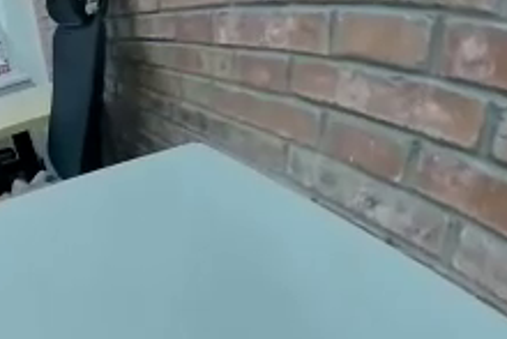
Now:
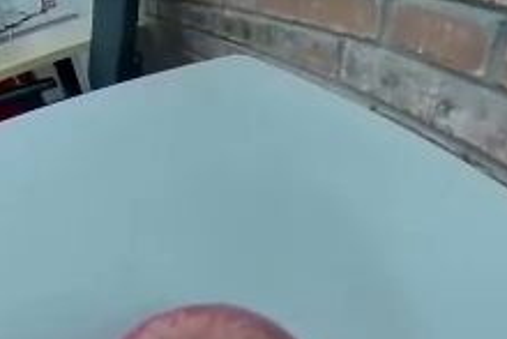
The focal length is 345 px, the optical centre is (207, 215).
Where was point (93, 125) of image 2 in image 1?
[74, 219]
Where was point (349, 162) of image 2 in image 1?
[298, 253]
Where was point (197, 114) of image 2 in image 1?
[167, 208]
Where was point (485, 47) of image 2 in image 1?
[401, 160]
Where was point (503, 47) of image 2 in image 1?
[415, 161]
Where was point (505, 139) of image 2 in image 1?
[419, 228]
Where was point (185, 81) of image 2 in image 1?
[151, 173]
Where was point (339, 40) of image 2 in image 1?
[285, 143]
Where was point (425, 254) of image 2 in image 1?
[360, 327]
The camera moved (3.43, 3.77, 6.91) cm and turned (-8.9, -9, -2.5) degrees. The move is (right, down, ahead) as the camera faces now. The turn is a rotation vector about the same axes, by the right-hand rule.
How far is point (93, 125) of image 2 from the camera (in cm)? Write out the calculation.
In image 1: (74, 219)
Lens distortion: small
Without the rotation = (74, 219) rotated by (8.9, 9, 2.5) degrees = (133, 162)
Parallax in x = 133 − 93 = 40 px
Pixels from centre = 133 − 207 = -74 px
Depth = (focal length × move right − pixels from centre × move ahead) ÷ parallax = (345 × 3.43 − (-74) × 6.91) ÷ 40 = (1183.35 − (-511.34)) ÷ 40 = 1694.69 ÷ 40 = 42.4 cm
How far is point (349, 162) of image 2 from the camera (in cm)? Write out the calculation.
In image 1: (298, 253)
Lens distortion: too large to triangulate
Depth ≈ 29.8 cm
